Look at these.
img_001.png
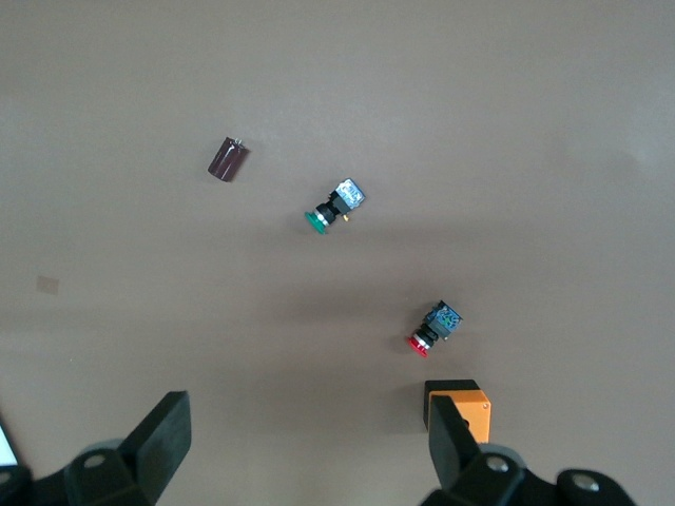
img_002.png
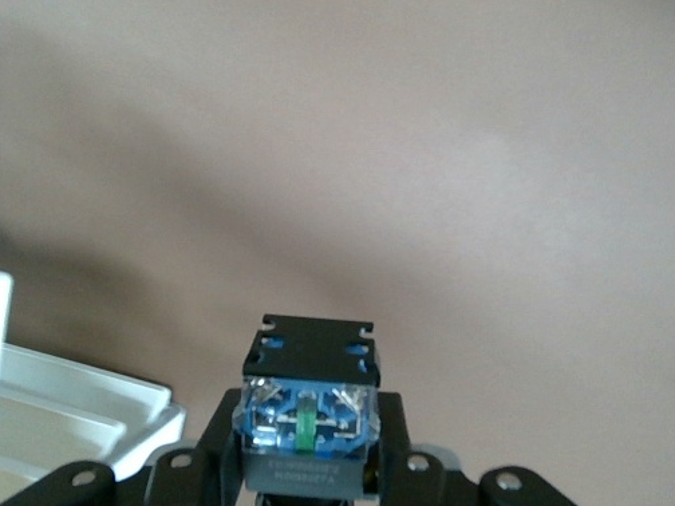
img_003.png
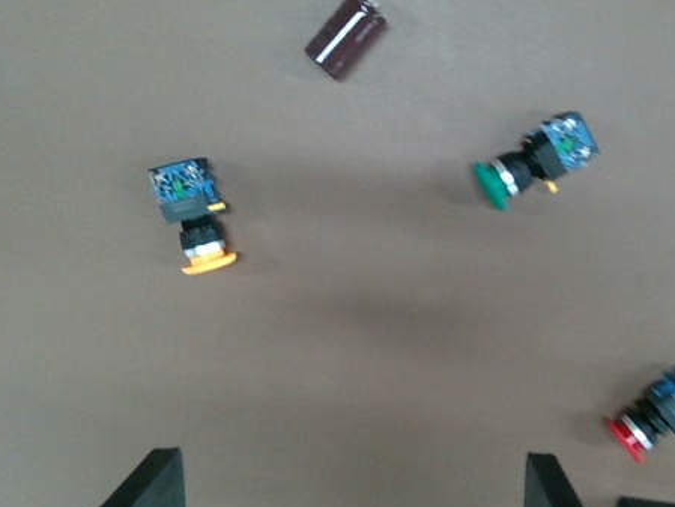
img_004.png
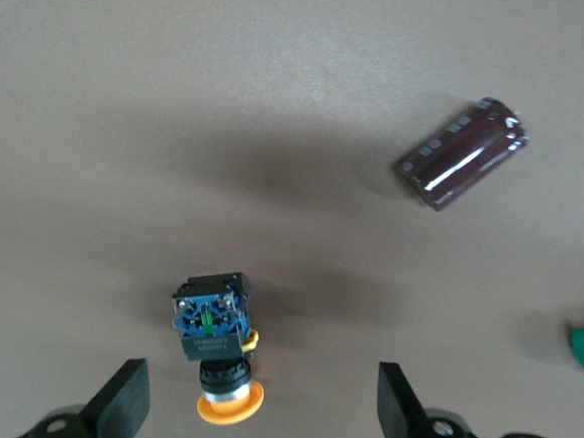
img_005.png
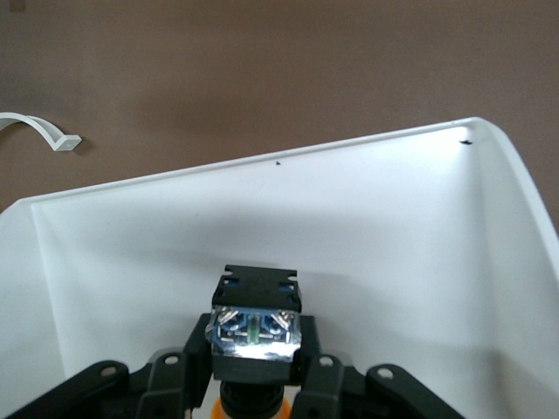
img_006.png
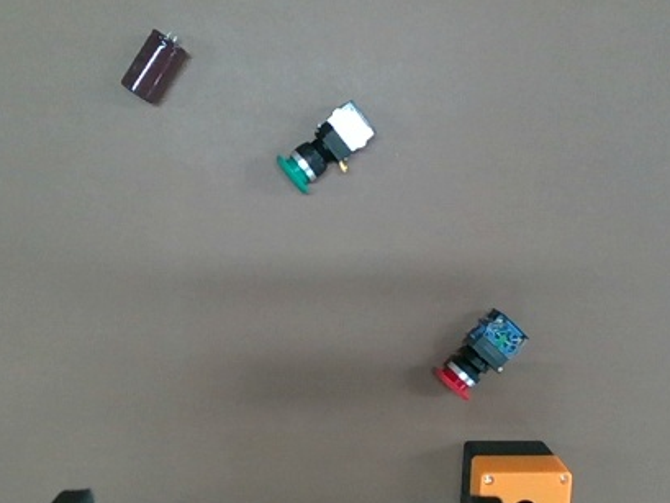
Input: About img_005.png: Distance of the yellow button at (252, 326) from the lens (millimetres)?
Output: approximately 130 mm
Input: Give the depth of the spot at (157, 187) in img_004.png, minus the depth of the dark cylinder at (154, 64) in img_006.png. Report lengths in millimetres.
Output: -287 mm
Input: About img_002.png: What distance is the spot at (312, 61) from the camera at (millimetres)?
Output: approximately 435 mm
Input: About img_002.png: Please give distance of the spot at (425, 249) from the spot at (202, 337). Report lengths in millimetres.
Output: approximately 213 mm
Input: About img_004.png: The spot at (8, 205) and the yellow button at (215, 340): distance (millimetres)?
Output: approximately 142 mm
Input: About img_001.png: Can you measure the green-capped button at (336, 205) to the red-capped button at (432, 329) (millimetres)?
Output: approximately 217 mm
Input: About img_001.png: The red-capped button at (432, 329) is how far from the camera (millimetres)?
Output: approximately 567 mm
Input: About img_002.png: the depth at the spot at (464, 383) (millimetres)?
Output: approximately 439 mm
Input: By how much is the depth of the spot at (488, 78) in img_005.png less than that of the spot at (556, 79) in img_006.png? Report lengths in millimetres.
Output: 194 mm
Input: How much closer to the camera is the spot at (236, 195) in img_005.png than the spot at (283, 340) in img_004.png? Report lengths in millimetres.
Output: 54 mm
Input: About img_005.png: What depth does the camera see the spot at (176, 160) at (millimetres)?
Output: approximately 405 mm
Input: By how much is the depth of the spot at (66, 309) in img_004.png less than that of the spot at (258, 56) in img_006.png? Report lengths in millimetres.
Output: 288 mm
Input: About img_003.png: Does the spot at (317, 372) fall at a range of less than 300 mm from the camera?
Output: nope
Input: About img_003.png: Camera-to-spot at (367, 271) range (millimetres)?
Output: approximately 439 mm
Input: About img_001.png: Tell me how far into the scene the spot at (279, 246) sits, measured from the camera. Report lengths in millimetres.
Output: approximately 566 mm
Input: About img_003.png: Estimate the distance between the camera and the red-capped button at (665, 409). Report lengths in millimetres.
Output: approximately 411 mm
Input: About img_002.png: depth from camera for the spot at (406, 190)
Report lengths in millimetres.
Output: approximately 433 mm
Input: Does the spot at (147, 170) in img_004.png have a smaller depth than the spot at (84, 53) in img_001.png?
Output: yep
